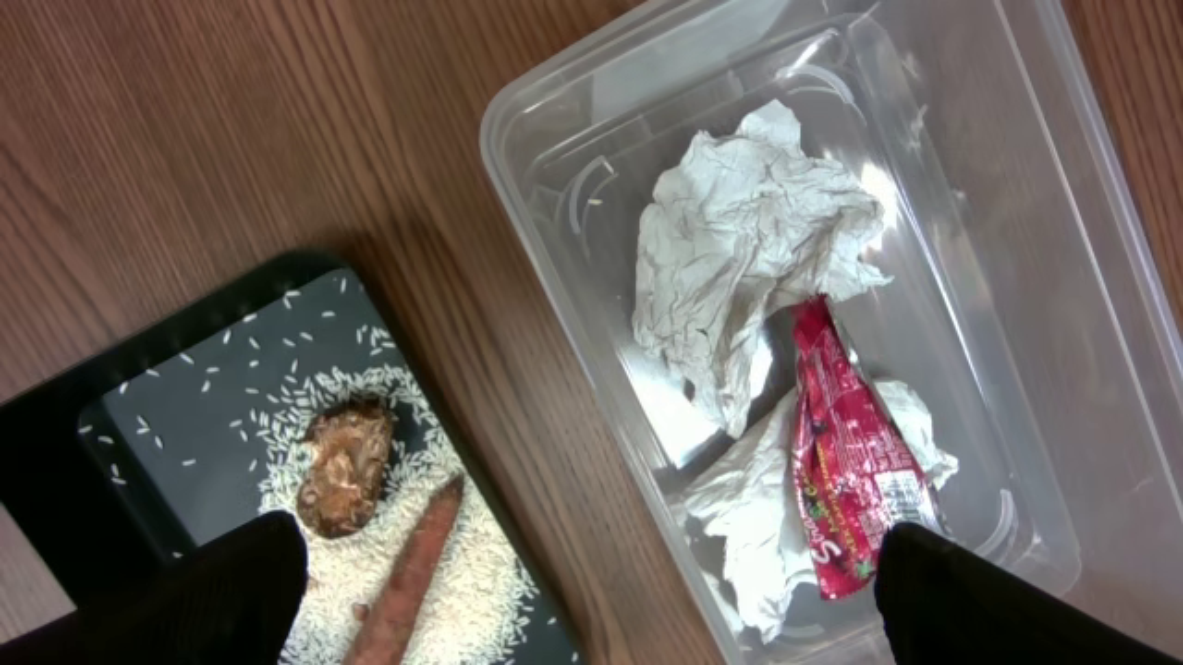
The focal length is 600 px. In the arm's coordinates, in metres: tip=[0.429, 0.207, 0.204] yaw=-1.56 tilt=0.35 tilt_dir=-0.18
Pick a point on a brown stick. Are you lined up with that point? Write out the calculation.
Brown stick: pixel (416, 564)
Where the gripper would land: (563, 353)
Offset right in the image ≈ -0.071 m
Offset up in the image ≈ -0.100 m
Image right, in the arm's axes = (cos(yaw), sin(yaw)) = (cos(-1.56), sin(-1.56)) = (0.011, -1.000)
Image up, in the arm's axes = (-sin(yaw), cos(yaw)) = (1.000, 0.011)
Move = offset right * image right + offset up * image up = -0.071 * (0.011, -1.000) + (-0.100) * (1.000, 0.011) = (-0.101, 0.070) m
Goal = tip + move = (0.429, 0.207) + (-0.101, 0.070) = (0.328, 0.277) m
Distance to move = sqrt((-0.101)^2 + 0.070^2) = 0.123 m
Lined up (within 0.02 m)? 0.123 >= 0.02, so no
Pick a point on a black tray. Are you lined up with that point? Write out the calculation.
Black tray: pixel (167, 444)
Where the gripper would land: (563, 353)
Offset right in the image ≈ -0.199 m
Offset up in the image ≈ -0.047 m
Image right, in the arm's axes = (cos(yaw), sin(yaw)) = (cos(-1.56), sin(-1.56)) = (0.011, -1.000)
Image up, in the arm's axes = (-sin(yaw), cos(yaw)) = (1.000, 0.011)
Move = offset right * image right + offset up * image up = -0.199 * (0.011, -1.000) + (-0.047) * (1.000, 0.011) = (-0.049, 0.198) m
Goal = tip + move = (0.429, 0.207) + (-0.049, 0.198) = (0.380, 0.405) m
Distance to move = sqrt((-0.049)^2 + 0.198^2) = 0.204 m
Lined up (within 0.02 m)? 0.204 >= 0.02, so no
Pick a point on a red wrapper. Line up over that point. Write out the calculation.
Red wrapper: pixel (840, 464)
Where the gripper would land: (563, 353)
Offset right in the image ≈ 0.125 m
Offset up in the image ≈ -0.044 m
Image right, in the arm's axes = (cos(yaw), sin(yaw)) = (cos(-1.56), sin(-1.56)) = (0.011, -1.000)
Image up, in the arm's axes = (-sin(yaw), cos(yaw)) = (1.000, 0.011)
Move = offset right * image right + offset up * image up = 0.125 * (0.011, -1.000) + (-0.044) * (1.000, 0.011) = (-0.043, -0.125) m
Goal = tip + move = (0.429, 0.207) + (-0.043, -0.125) = (0.386, 0.082) m
Distance to move = sqrt((-0.043)^2 + (-0.125)^2) = 0.132 m
Lined up before moving (within 0.02 m)? 0.132 >= 0.02, so no
